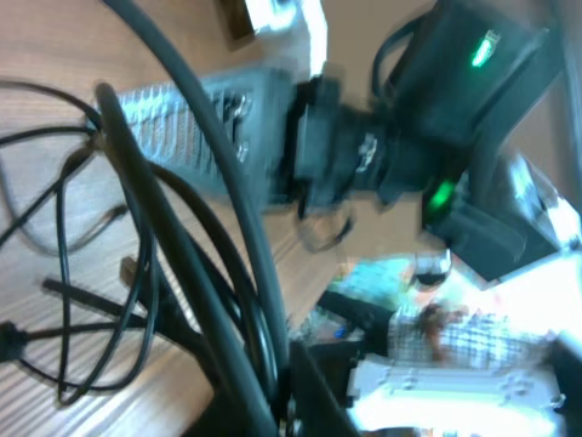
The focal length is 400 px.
Prompt: Depth to the surface at <272, 361>, please. No need to be exact.
Response: 83 mm.

Prompt: Any idea how far the surface at <517, 72> is from the surface at <479, 134>? No need to be exact.
Response: 35 mm.

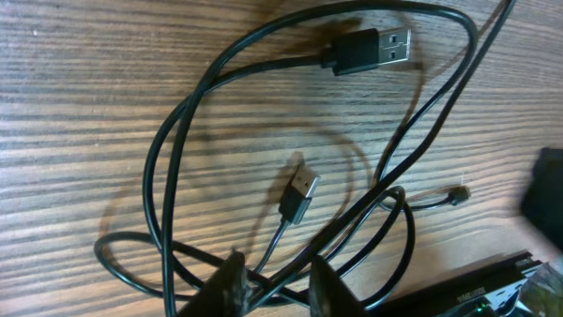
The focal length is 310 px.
Prompt: Depth to the surface at <7, 59>, please. No need to be exact.
Response: 87 mm.

Prompt: Any idea how far the surface at <436, 71> is from the surface at <118, 113>? No need to be exact.
Response: 146 mm.

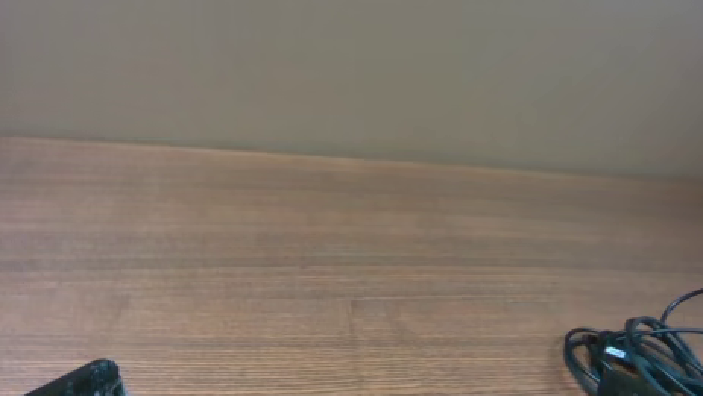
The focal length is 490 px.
Prompt: Depth to the surface at <184, 343>, please. No need to be exact.
Response: 324 mm.

Prompt: Any idea how far the surface at <624, 361> is from the surface at <184, 343>? No need to be exact.
Response: 306 mm.

